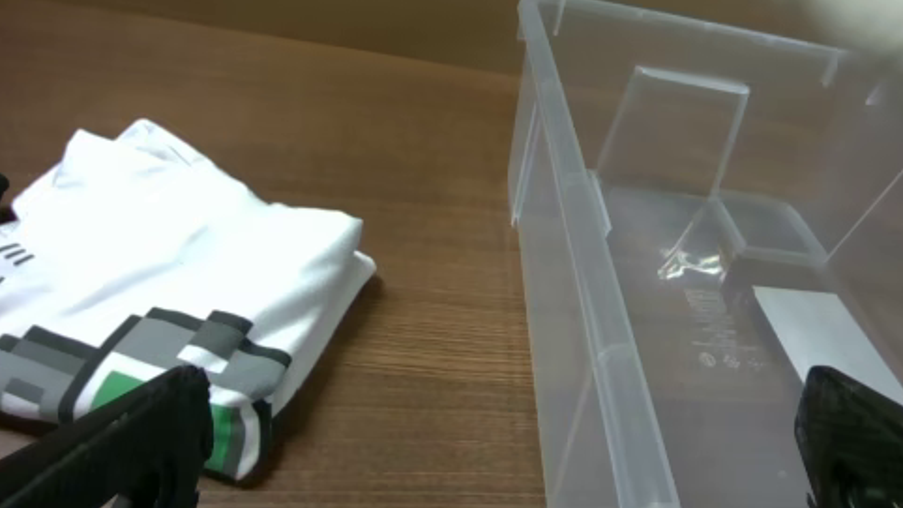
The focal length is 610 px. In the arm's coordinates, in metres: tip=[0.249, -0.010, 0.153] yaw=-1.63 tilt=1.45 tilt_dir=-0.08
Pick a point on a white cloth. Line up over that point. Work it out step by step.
White cloth: pixel (156, 272)
Where the gripper would land: below the image
Error right in the image ≈ -0.132 m
Error up in the image ≈ 0.138 m
Image right, in the arm's axes = (cos(yaw), sin(yaw)) = (cos(-1.63), sin(-1.63)) = (-0.059, -0.998)
Image up, in the arm's axes = (-sin(yaw), cos(yaw)) = (0.998, -0.059)
Move = error right · image right + error up · image up = -0.132 · (-0.059, -0.998) + 0.138 · (0.998, -0.059) = (0.146, 0.124) m
Goal = tip + move = (0.249, -0.010) + (0.146, 0.124) = (0.395, 0.114) m
Distance to move = √(0.146² + 0.124²) = 0.192 m
Lined up before moving (within 0.02 m)? 0.192 ≥ 0.02, so no
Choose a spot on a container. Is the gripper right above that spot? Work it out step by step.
Container: pixel (776, 225)
Where the gripper would land: below the image
Error right in the image ≈ 0.244 m
Error up in the image ≈ 0.316 m
Image right, in the arm's axes = (cos(yaw), sin(yaw)) = (cos(-1.63), sin(-1.63)) = (-0.059, -0.998)
Image up, in the arm's axes = (-sin(yaw), cos(yaw)) = (0.998, -0.059)
Move = error right · image right + error up · image up = 0.244 · (-0.059, -0.998) + 0.316 · (0.998, -0.059) = (0.301, -0.262) m
Goal = tip + move = (0.249, -0.010) + (0.301, -0.262) = (0.550, -0.272) m
Distance to move = √(0.301² + (-0.262)²) = 0.399 m
Lined up (within 0.02 m)? 0.399 ≥ 0.02, so no
